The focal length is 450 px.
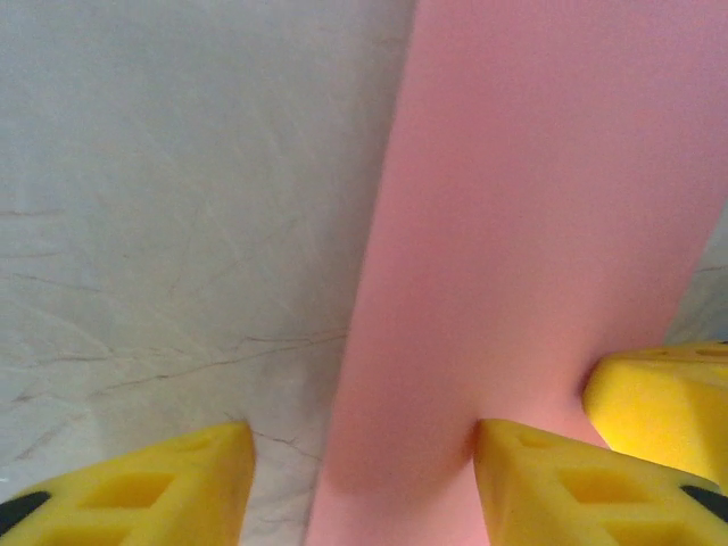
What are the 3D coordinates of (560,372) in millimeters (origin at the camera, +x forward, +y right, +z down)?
(107, 49, 24)

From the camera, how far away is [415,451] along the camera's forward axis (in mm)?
103

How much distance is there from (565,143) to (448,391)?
57 millimetres

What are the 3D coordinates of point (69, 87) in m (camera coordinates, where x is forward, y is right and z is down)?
(0.064, -0.042, -0.027)

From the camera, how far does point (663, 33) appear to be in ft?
0.28

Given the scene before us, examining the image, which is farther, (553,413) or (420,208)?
(553,413)

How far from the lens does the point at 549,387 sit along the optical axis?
0.354 feet

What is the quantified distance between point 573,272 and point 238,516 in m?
0.09

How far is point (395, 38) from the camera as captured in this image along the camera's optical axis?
73 mm

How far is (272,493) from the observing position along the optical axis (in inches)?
3.94

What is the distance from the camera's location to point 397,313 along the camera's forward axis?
0.09m

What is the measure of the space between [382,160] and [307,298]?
29 millimetres

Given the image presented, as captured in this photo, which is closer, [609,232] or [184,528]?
[184,528]

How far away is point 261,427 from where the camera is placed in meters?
0.09

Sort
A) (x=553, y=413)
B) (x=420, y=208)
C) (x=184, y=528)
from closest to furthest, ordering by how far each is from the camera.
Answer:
(x=184, y=528), (x=420, y=208), (x=553, y=413)

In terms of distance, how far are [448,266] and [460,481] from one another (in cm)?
5.8

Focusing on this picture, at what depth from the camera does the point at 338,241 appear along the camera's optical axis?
0.272 ft

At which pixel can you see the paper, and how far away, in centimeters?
(535,228), 9.1 centimeters
